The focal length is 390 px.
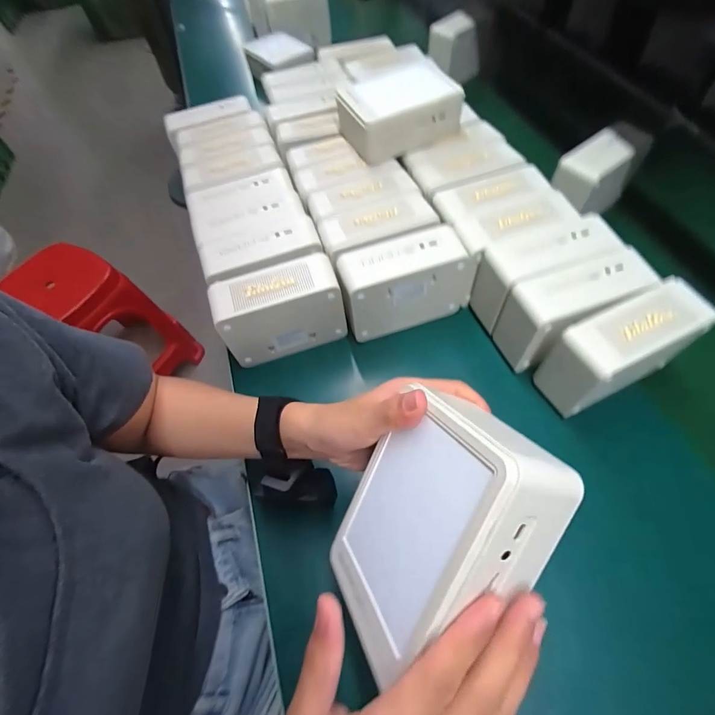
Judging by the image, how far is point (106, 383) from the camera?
0.274 m

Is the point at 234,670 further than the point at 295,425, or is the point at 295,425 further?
the point at 234,670

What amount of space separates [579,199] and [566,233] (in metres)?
0.139

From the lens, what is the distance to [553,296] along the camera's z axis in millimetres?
386

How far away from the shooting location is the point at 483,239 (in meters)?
0.434

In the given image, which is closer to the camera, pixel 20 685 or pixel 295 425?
pixel 20 685

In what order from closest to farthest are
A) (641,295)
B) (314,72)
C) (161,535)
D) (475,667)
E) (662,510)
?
(475,667)
(161,535)
(641,295)
(662,510)
(314,72)

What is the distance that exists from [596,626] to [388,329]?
1.269 feet

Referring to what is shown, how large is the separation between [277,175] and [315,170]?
0.052 metres

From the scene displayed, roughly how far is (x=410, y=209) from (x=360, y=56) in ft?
1.308

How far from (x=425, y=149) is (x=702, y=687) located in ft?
2.079

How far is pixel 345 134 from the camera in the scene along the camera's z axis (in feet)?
1.800

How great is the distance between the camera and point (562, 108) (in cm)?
87.6

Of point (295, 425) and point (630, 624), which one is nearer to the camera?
point (295, 425)

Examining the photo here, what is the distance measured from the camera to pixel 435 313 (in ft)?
1.605

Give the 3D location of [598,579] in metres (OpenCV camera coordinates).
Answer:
(0.268, 0.246, 0.436)

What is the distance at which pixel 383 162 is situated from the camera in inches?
20.35

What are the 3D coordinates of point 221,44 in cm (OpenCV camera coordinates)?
(-38.5, -88.7, 111.2)

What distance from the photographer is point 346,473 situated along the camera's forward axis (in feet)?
1.155

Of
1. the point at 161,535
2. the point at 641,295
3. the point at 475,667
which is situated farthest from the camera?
the point at 641,295

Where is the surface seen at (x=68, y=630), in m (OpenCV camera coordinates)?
(-0.151, 0.143, 0.206)

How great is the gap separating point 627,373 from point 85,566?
498mm

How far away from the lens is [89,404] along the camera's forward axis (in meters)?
0.267
